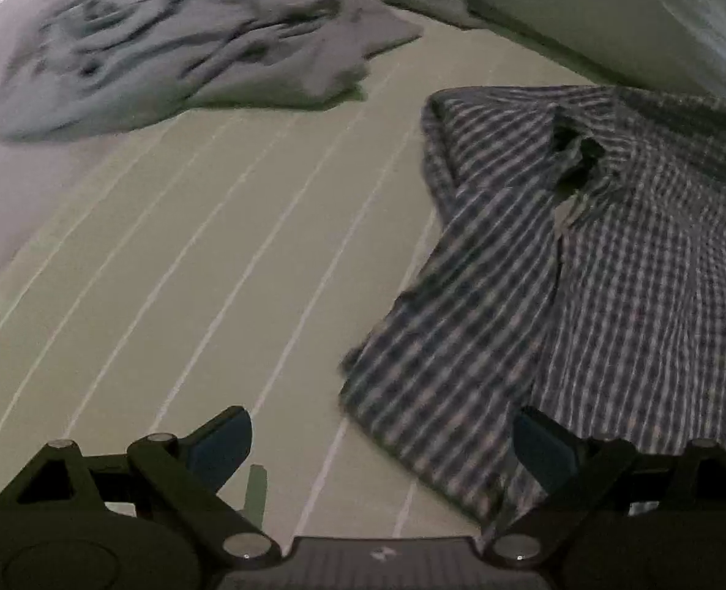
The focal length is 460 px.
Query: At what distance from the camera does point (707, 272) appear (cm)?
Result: 27.7 cm.
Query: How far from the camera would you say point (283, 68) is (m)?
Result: 0.292 m.
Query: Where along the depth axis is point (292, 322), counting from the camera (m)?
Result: 0.218 m.
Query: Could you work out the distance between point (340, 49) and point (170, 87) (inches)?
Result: 5.0 in.
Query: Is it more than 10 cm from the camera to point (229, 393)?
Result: Yes.
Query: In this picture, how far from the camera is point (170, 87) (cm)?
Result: 27.3 cm.
